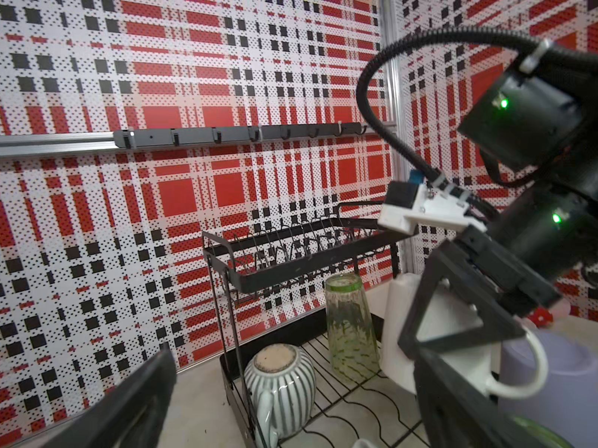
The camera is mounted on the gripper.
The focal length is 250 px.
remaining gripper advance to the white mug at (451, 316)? ~7.3 centimeters
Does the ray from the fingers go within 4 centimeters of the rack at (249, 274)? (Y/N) N
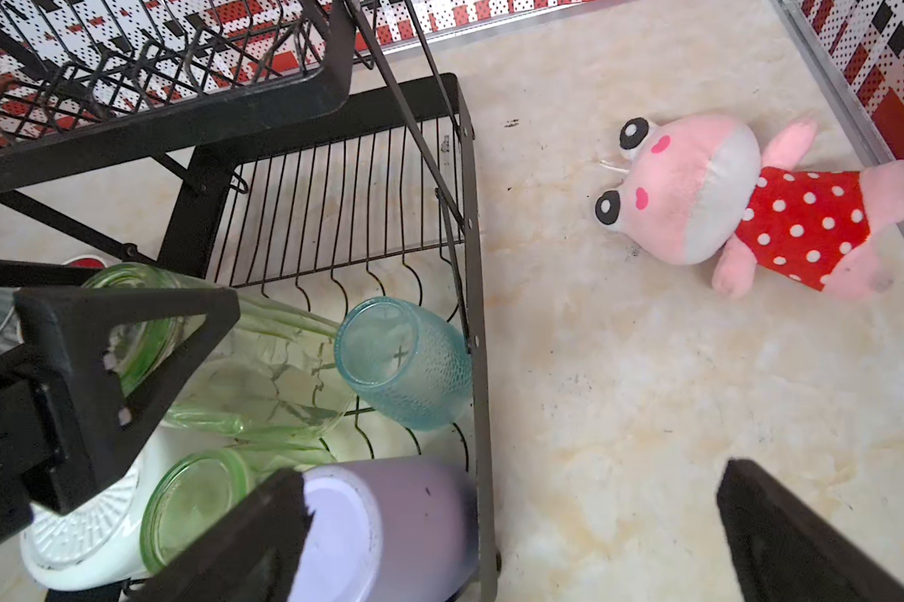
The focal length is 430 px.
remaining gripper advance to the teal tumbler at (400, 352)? ~14.5 centimeters
